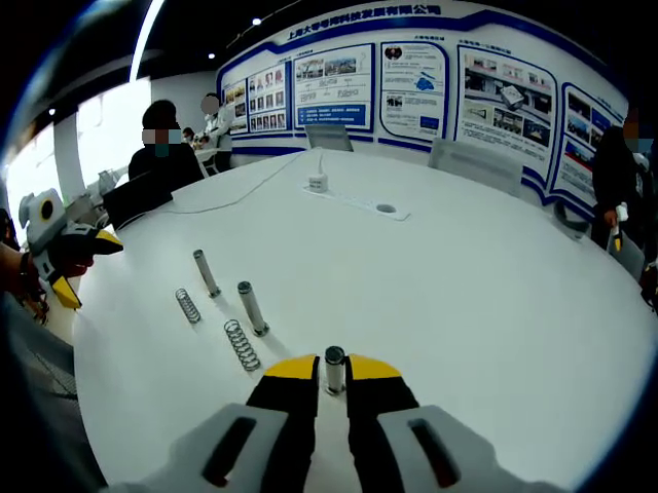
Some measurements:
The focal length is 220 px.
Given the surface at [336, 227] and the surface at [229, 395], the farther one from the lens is the surface at [336, 227].
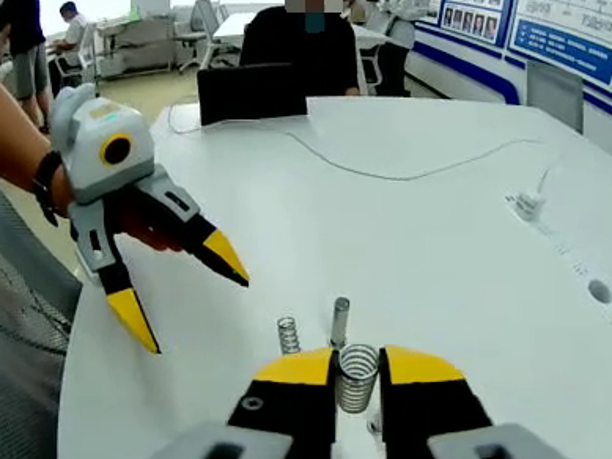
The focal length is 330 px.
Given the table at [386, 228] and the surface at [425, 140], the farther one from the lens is the surface at [425, 140].
